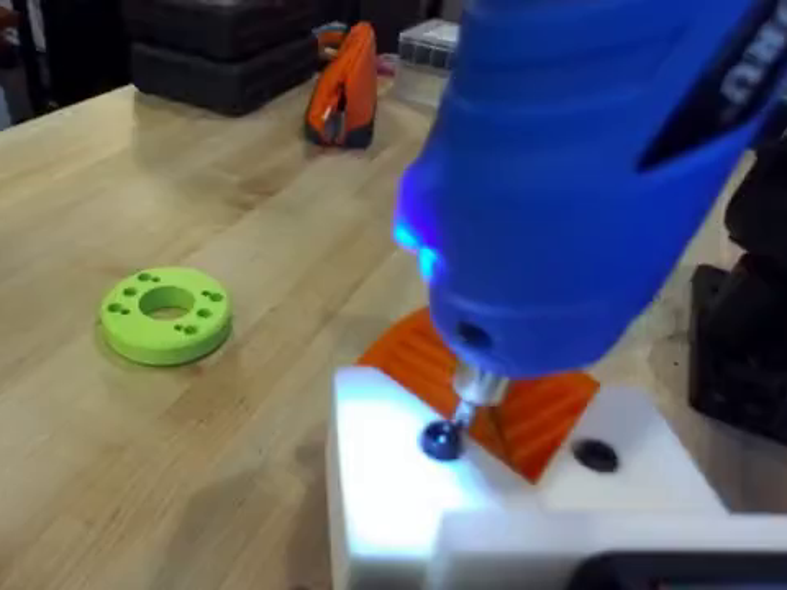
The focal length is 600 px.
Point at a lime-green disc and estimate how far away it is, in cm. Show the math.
Location: (168, 305)
Endpoints: (100, 316), (230, 316)
Apparent size = 230 − 100 = 130 px
Real size ≈ 8.6 cm
Distance = focal length × real size / apparent size = 600 × 8.6 / 130 = 39.7 cm
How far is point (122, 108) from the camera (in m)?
0.738
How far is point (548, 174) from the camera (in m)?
0.089
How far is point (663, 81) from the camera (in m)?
0.081
